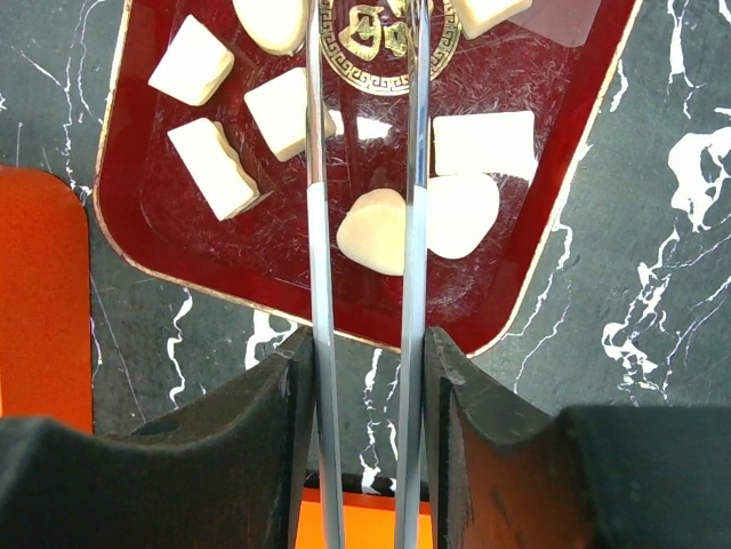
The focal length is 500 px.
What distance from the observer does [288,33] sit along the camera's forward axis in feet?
0.59

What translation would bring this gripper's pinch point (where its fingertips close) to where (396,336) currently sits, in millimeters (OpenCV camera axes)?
(12, 6, 52)

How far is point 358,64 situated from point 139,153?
0.09 metres

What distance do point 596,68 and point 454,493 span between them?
0.521 feet

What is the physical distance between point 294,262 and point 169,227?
0.05 m

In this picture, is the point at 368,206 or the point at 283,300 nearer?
the point at 368,206

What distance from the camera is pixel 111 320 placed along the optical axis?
22.6 cm

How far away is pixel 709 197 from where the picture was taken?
19.4cm

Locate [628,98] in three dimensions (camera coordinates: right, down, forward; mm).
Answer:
(103, -69, 188)

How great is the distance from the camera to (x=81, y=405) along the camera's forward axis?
22.8cm

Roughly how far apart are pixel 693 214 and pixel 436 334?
0.457 feet

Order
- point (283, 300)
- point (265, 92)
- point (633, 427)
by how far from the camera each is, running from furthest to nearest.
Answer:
point (283, 300)
point (265, 92)
point (633, 427)

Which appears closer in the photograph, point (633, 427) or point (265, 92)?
point (633, 427)

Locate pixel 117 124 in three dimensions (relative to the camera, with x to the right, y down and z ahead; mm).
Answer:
(-91, -55, 187)

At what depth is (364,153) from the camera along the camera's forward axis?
0.649ft

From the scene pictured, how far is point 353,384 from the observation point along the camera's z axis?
0.23 meters

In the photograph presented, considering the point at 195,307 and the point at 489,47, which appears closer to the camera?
the point at 489,47

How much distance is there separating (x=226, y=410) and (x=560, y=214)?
16.2 cm

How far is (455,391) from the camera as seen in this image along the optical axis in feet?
0.30

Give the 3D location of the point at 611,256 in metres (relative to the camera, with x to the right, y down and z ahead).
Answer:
(0.104, -0.007, 0.203)

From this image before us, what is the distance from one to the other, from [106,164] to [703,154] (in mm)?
232

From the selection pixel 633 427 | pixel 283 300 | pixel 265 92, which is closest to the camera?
pixel 633 427

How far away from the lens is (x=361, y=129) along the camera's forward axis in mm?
196

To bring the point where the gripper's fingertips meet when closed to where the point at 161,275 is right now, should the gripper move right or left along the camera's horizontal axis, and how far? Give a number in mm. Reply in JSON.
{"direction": "left", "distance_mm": 80}

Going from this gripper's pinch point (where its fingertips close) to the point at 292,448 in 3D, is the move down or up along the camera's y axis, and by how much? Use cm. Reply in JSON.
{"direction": "down", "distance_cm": 1.8}

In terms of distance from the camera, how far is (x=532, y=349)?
0.21 meters

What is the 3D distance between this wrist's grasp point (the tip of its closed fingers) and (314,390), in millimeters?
24
